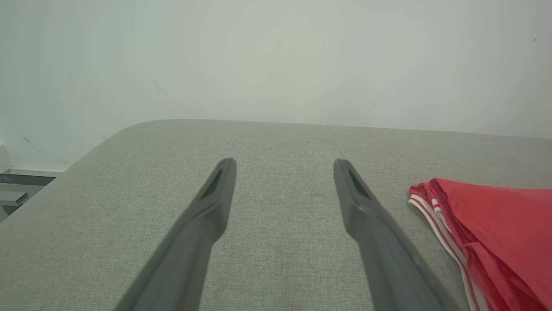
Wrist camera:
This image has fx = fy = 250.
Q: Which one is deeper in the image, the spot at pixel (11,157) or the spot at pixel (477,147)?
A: The spot at pixel (11,157) lies farther out.
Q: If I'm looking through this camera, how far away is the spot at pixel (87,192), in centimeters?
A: Estimated at 30 cm.
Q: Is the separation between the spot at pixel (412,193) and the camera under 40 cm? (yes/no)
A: yes
